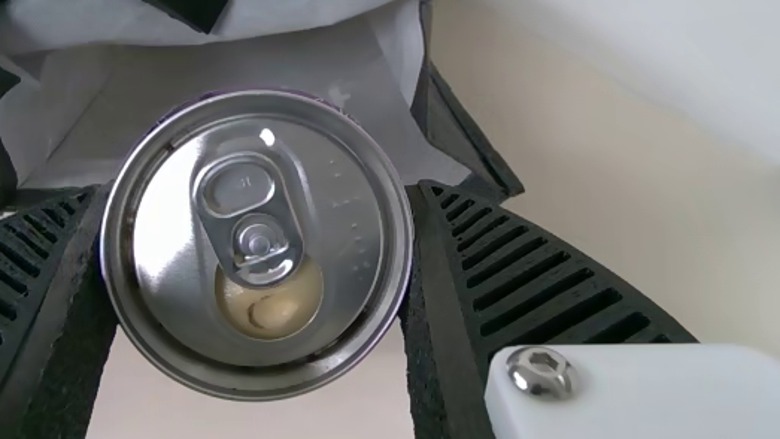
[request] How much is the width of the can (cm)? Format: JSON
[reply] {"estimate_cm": 5.4}
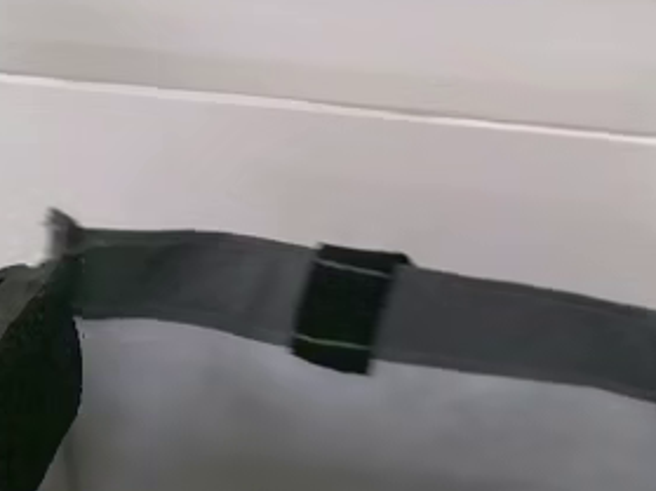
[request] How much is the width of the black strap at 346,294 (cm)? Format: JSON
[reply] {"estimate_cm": 2.4}
